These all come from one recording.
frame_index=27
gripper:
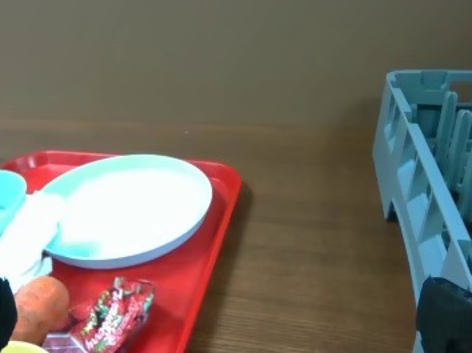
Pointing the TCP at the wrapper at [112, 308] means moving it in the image down.
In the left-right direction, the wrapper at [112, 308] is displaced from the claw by 7.4 centimetres left.
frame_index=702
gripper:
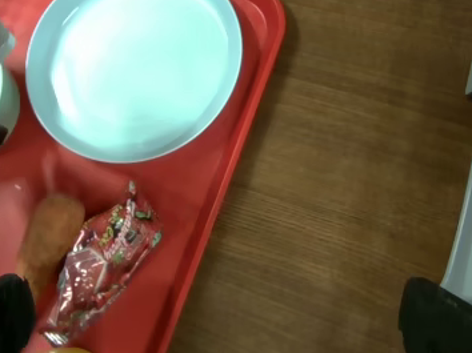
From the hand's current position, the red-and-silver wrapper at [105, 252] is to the left.
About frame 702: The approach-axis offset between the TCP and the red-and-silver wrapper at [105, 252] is 18.6 centimetres.
